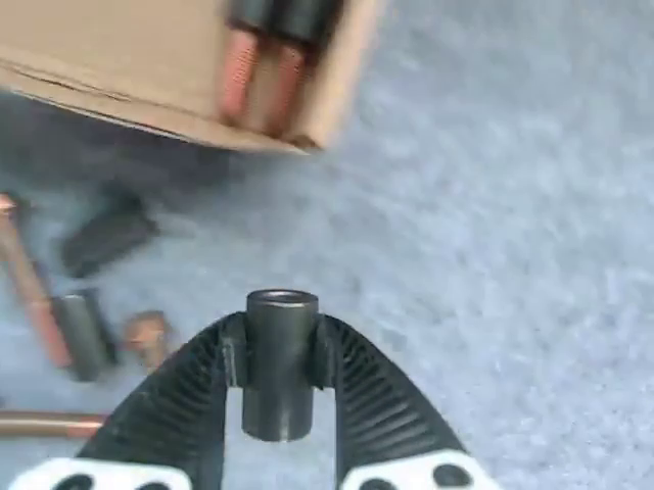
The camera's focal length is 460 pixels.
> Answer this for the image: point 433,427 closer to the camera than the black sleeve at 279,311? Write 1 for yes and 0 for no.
1
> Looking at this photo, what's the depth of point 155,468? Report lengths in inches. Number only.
2.9
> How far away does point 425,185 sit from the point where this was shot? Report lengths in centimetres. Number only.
18.7
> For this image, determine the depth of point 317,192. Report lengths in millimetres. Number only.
187
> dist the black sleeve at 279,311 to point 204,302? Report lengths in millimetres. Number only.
90
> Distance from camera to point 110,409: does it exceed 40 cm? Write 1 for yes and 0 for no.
0
